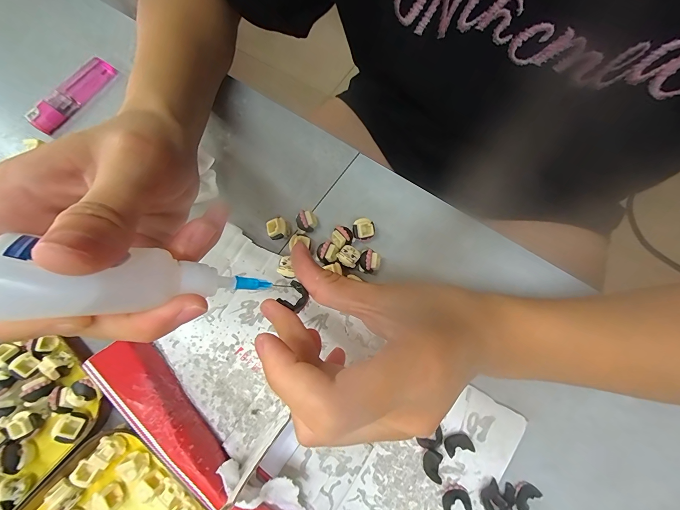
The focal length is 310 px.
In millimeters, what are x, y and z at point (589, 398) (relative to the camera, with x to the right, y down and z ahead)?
(157, 90, 193)

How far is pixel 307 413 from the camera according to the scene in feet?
0.307

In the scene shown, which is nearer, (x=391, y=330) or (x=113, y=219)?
(x=113, y=219)

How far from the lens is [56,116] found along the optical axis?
264 mm

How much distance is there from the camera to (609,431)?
0.189 metres

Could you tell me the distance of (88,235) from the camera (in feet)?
0.313

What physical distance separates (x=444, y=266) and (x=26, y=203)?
0.739 feet

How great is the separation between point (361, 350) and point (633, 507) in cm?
17.7

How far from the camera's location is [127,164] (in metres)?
0.113

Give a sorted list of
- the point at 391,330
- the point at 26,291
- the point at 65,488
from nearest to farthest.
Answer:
the point at 26,291, the point at 391,330, the point at 65,488

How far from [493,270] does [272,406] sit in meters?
0.178

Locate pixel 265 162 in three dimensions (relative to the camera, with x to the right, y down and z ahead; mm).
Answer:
(-61, -75, 251)

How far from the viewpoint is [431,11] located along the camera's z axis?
230 mm

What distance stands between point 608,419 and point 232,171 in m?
0.309

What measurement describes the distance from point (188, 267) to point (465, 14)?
27.0 centimetres

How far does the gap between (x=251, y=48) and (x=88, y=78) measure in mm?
166

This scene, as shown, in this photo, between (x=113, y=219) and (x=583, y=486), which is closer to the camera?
(x=113, y=219)

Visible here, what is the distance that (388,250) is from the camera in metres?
0.229

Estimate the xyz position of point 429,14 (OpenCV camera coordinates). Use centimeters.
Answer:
(6.7, -18.1, 23.0)

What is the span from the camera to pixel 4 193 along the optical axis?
4.11 inches

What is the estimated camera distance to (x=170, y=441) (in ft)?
0.549

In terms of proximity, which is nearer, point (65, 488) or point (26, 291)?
point (26, 291)

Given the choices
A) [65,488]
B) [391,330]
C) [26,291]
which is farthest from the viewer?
[65,488]
